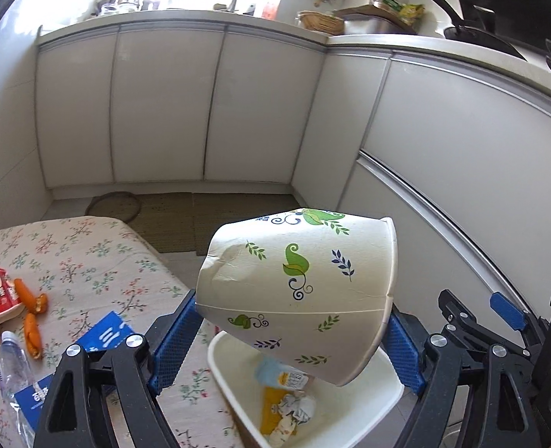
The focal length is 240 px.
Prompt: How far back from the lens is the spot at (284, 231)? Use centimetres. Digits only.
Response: 10.3

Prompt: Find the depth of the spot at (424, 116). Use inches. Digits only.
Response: 16.3

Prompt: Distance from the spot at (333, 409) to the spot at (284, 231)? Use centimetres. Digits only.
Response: 48.8

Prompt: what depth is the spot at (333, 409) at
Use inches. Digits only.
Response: 14.9

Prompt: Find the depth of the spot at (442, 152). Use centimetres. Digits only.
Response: 38.4

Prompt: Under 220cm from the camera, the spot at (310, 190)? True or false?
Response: true

